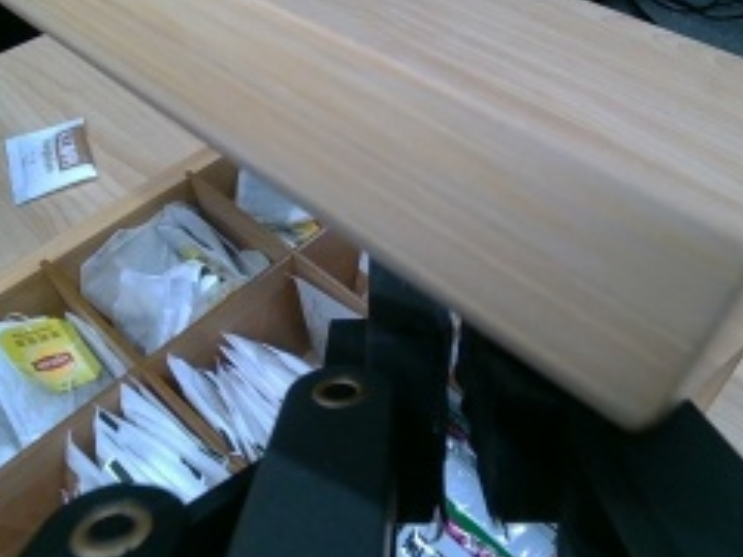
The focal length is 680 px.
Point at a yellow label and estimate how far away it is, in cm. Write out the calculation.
Location: (44, 348)
Opposite edges: (22, 372), (79, 334)
Size in pixels = √((79 - 22)² + (372 - 334)²) = 69 px
Physical size ≈ 2.4 cm
Distance = focal length · physical size / size in pixels = 680 · 2.4 / 69 = 23.7 cm
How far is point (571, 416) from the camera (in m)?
0.07
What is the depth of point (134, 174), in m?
0.41
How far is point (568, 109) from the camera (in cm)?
43.8
